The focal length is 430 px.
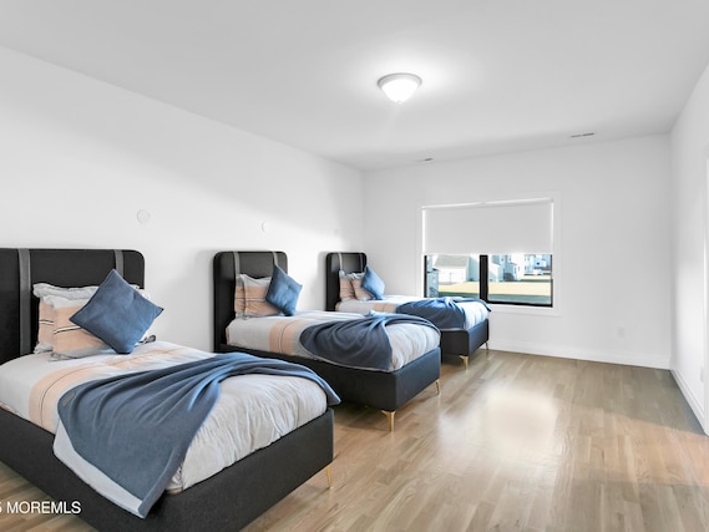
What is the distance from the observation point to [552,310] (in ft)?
17.9

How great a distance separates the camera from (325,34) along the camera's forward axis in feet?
8.56

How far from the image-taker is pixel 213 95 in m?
3.60

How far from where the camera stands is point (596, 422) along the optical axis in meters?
3.33

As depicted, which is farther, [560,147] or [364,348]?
[560,147]

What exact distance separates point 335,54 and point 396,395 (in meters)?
2.47

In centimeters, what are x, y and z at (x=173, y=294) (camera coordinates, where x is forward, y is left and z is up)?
(388, 165, -26)

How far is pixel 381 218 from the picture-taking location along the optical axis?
6.70 meters

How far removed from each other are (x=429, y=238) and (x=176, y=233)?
147 inches

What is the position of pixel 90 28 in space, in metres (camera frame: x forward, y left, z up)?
(2.56, 1.59, 1.43)

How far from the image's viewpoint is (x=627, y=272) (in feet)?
16.4

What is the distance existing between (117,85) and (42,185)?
1.01 m

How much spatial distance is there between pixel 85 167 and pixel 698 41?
4.30 metres

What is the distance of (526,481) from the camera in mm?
2477

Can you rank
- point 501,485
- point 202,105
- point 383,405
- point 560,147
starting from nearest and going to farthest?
point 501,485 < point 383,405 < point 202,105 < point 560,147

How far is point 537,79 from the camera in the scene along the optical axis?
327cm

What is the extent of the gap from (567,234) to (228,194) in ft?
13.5

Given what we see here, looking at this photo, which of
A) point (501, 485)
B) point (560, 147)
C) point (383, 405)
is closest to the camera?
point (501, 485)

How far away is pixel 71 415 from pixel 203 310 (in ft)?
7.47

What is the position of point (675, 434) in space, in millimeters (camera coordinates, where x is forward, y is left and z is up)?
(3121, -2363, -1237)

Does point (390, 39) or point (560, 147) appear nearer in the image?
point (390, 39)

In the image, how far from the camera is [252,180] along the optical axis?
15.6ft

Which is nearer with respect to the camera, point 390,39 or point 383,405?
point 390,39
